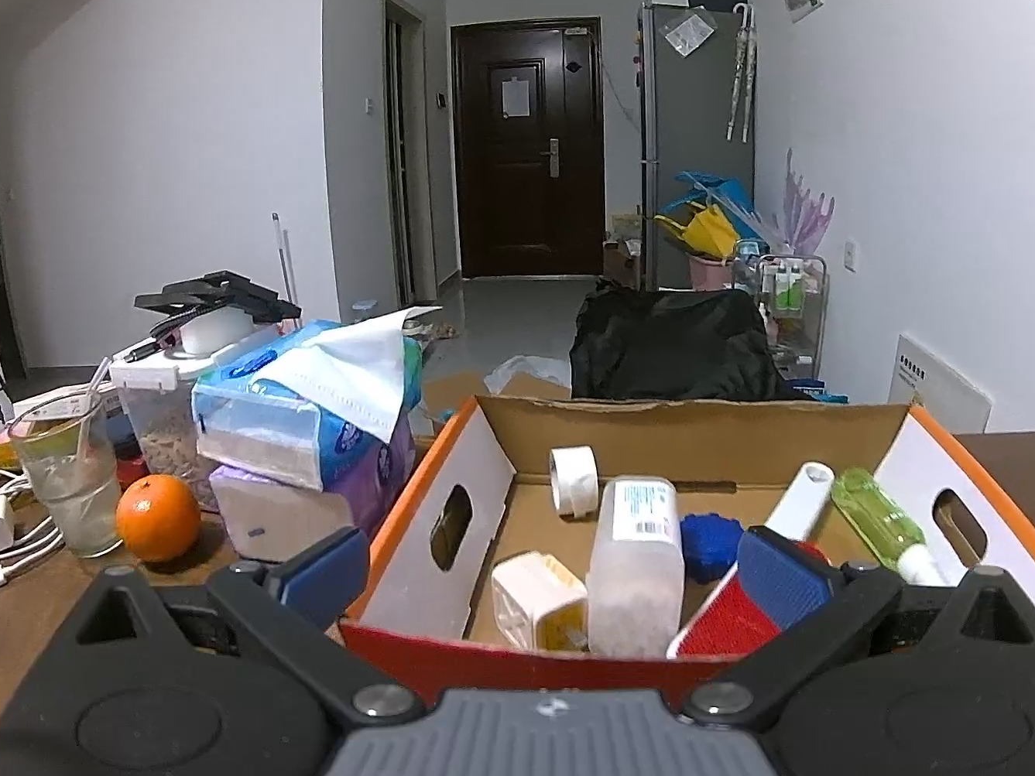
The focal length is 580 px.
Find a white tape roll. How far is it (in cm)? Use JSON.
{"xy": [573, 468], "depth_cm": 37.6}
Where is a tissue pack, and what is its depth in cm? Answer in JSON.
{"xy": [255, 426], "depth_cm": 30.7}
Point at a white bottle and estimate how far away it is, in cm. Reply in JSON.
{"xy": [633, 580], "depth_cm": 25.0}
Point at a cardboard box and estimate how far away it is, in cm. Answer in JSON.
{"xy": [474, 507], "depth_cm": 35.3}
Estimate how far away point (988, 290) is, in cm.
91.7
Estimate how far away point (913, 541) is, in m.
0.30
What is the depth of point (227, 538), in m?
0.36
